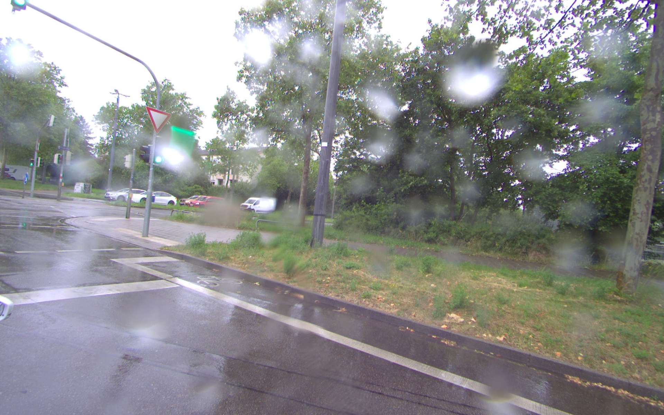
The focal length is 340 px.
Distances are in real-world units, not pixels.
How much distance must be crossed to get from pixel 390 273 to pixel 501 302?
7.46 feet

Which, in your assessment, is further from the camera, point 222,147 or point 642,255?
point 222,147

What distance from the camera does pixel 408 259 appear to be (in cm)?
913

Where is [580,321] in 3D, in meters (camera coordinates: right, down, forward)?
(3.95, 1.60, 5.46)

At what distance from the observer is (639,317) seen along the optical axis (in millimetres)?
5700

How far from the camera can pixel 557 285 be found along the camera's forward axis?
23.4 ft

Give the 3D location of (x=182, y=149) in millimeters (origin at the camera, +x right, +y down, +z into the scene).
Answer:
(-21258, -9078, 48144)

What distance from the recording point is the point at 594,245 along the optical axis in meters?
13.4

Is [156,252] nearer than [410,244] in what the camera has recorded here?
Yes

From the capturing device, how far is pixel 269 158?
6804 cm

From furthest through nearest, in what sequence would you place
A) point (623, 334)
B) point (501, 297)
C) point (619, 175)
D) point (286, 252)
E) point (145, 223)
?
point (145, 223) > point (619, 175) > point (286, 252) > point (501, 297) > point (623, 334)

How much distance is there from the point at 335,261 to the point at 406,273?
1.77 meters

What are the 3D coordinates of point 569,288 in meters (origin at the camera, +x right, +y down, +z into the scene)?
(4.65, 1.37, 6.73)

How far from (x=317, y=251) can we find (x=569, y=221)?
32.4 ft

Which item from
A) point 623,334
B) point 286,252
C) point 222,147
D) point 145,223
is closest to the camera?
point 623,334

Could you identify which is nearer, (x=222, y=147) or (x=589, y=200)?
(x=589, y=200)

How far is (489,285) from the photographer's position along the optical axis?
7176 mm

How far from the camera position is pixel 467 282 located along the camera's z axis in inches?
289

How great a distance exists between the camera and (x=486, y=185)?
17.8 metres

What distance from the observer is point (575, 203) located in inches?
519

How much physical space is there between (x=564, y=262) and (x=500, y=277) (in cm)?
687

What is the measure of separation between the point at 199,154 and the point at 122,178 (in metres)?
24.1

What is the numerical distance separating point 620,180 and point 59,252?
60.1ft
